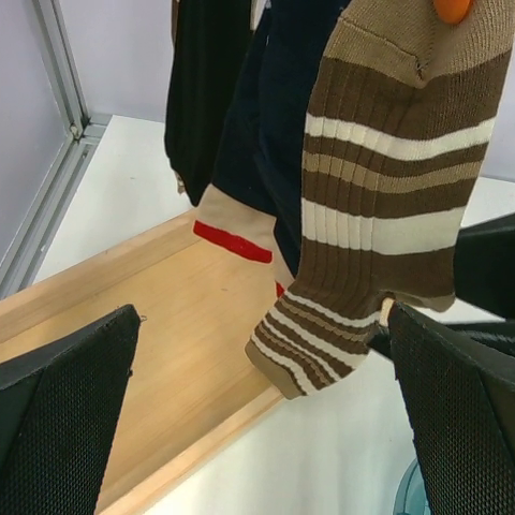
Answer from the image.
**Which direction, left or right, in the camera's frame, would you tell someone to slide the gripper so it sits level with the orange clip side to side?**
Right

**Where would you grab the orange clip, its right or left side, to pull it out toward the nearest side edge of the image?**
Right

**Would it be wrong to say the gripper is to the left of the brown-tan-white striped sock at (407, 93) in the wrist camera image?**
No

